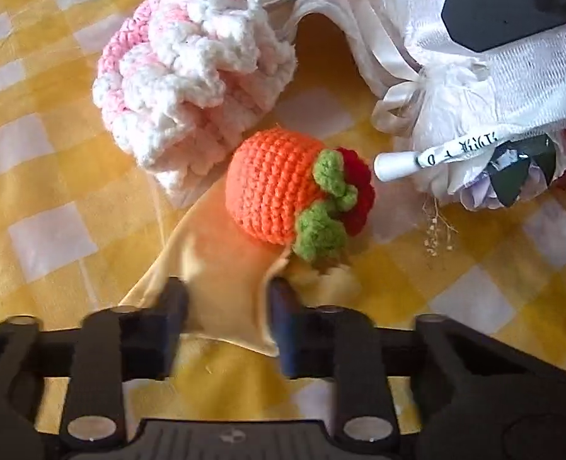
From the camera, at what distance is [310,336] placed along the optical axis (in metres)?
0.104

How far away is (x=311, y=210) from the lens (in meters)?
0.148

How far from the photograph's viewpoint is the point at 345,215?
6.10 inches

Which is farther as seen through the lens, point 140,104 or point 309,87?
point 309,87

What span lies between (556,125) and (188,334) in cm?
13.0

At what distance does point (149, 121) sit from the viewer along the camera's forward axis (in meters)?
0.151

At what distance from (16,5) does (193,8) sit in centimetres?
18.5

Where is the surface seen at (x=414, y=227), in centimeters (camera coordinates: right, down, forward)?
(5.4, 0.0, 18.7)

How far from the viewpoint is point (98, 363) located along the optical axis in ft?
0.261

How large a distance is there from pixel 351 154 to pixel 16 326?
4.60 inches

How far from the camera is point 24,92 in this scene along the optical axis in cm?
20.6

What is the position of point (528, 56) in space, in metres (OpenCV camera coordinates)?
(0.065, -0.042, 0.103)

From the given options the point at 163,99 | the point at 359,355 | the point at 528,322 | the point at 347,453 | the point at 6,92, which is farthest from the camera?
the point at 6,92

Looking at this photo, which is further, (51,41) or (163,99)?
(51,41)

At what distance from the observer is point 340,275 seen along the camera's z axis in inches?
6.86

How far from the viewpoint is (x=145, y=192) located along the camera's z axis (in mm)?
184

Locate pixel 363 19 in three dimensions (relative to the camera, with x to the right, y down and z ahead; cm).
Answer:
(3.4, -8.4, 17.4)

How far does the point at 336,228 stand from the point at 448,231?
2.51 inches

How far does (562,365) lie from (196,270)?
5.92 inches

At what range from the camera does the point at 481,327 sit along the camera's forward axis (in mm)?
168

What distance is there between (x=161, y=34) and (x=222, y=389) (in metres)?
0.122

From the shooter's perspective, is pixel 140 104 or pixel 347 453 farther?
pixel 140 104

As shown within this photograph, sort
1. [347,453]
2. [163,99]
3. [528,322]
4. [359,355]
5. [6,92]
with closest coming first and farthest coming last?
[347,453], [359,355], [163,99], [528,322], [6,92]
